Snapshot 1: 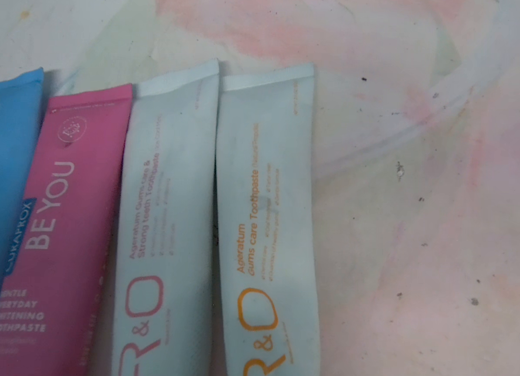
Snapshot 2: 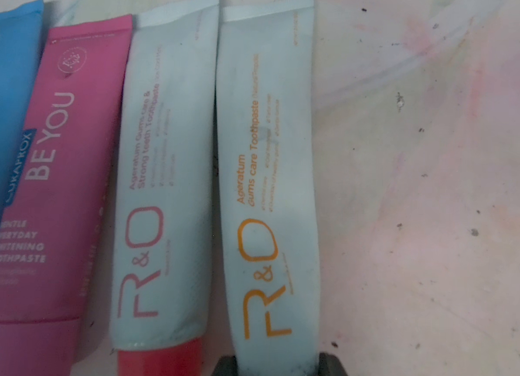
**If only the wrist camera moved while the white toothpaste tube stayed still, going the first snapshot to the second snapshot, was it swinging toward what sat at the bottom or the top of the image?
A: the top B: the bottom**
B: the bottom

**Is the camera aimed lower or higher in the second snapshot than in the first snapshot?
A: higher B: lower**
B: lower

